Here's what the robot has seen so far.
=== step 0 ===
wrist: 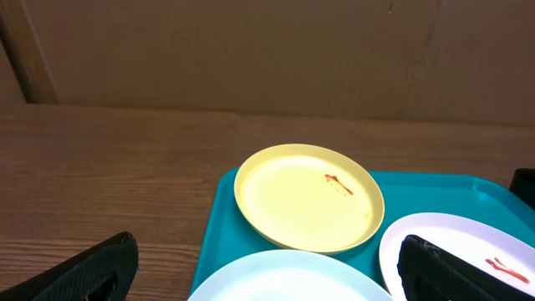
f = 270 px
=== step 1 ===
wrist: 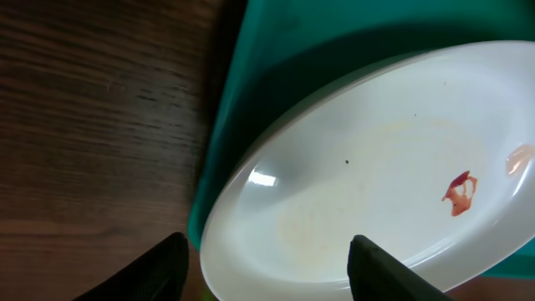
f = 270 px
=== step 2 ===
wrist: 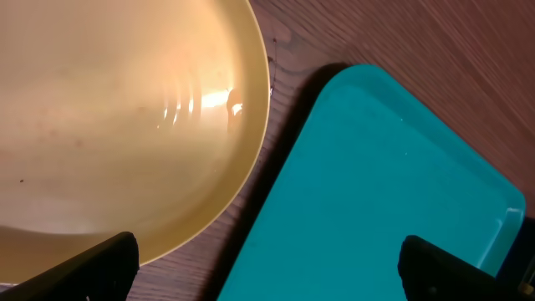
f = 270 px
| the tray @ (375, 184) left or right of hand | Right. |
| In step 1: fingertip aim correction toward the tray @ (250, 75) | 0.6 cm left, 5.4 cm up. |
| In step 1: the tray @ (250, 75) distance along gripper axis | 2.8 cm. |
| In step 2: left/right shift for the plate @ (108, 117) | 8.8 cm left. |
